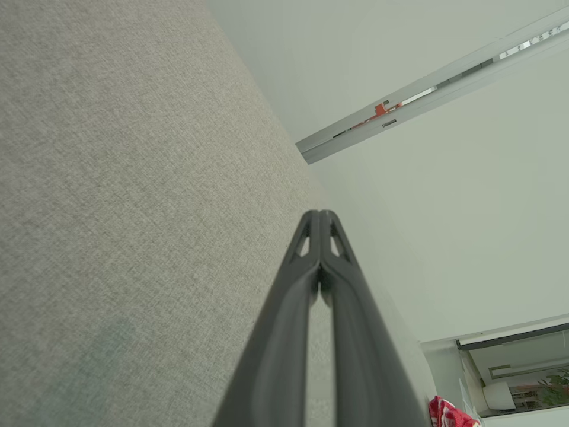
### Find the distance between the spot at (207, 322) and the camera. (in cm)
About 18.7 centimeters.

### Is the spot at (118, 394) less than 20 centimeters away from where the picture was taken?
Yes

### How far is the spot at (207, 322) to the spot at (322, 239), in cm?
Approximately 13.5 centimeters.

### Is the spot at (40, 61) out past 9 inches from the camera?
No

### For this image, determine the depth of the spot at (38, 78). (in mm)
Somewhere near 153 millimeters.

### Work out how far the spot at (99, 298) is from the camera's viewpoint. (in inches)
Depth: 5.7 inches.

